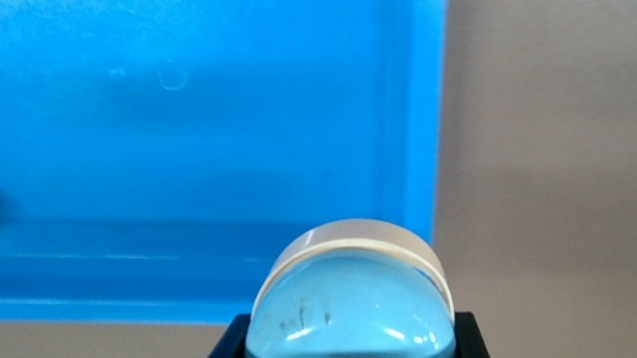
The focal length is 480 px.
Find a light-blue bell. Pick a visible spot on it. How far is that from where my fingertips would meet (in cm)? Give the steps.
Where the fingertips would meet: pixel (353, 332), depth: about 16.4 cm
Light-blue bell: pixel (352, 343), depth: about 11.4 cm
Ahead = object depth - fingertip depth = 11.4 - 16.4 = -5.0 cm
Right of the fingertips: about 0.3 cm
Down from the fingertips: about -1.5 cm
Distance = sqrt(ahead^2 + right^2 + down^2) = sqrt((-5.0)^2 + 0.3^2 + (-1.5)^2) = 5.2 cm
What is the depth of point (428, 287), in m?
0.129
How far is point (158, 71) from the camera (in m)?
0.249
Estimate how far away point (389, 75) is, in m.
0.249
